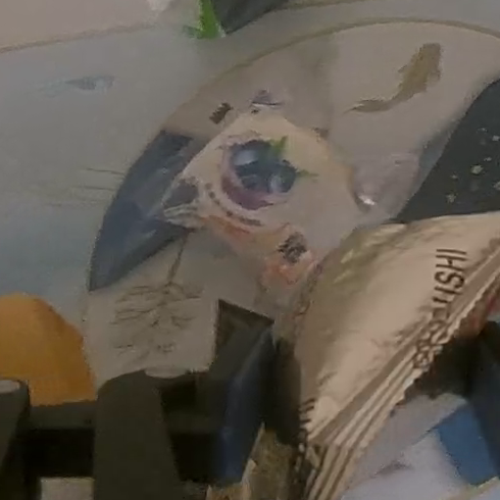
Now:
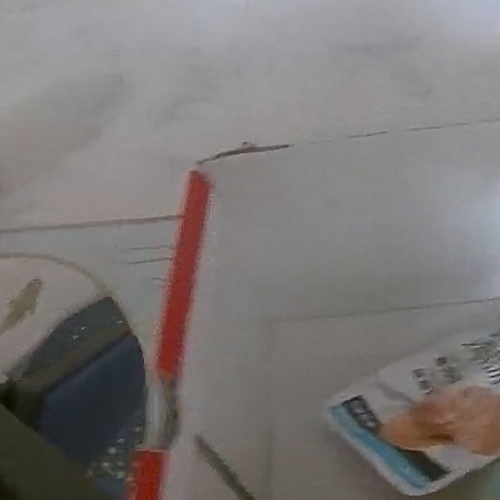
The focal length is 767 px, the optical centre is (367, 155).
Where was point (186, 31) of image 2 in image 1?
out of view
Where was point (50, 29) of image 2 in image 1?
out of view
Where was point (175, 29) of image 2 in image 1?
out of view
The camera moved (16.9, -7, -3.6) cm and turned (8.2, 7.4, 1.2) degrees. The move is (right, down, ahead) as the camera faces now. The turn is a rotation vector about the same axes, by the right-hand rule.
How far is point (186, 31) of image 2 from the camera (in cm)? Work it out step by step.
In image 1: out of view, so can't triangulate
Depth by eye ≈ 54.9 cm
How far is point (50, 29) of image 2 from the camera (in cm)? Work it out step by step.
In image 1: out of view, so can't triangulate
Depth by eye ≈ 59.4 cm
